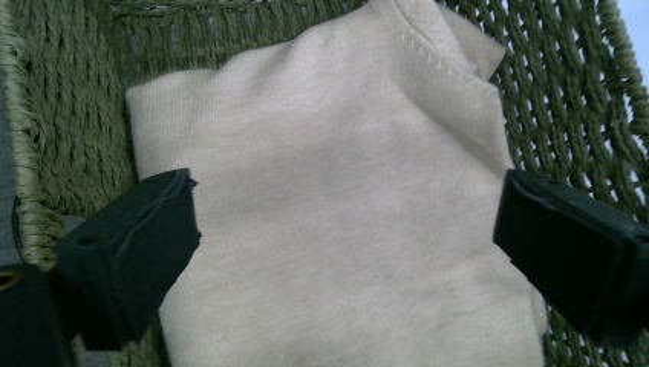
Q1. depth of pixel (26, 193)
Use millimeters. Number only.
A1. 107

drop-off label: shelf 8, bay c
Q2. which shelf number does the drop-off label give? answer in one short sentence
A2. the label says shelf 8.

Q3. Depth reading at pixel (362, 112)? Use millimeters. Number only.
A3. 201

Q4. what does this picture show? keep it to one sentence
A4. it shows a gripper's black fingers above a folded cream-colored cloth inside a green woven basket.

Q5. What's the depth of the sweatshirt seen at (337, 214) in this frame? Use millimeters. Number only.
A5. 188

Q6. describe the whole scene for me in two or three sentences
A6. a pale beige piece of fabric, maybe a garment, is lying in a green woven basket. two dark gripper fingers reach in from the left and right sides, over the cloth.

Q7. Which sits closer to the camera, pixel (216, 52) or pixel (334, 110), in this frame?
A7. pixel (334, 110)

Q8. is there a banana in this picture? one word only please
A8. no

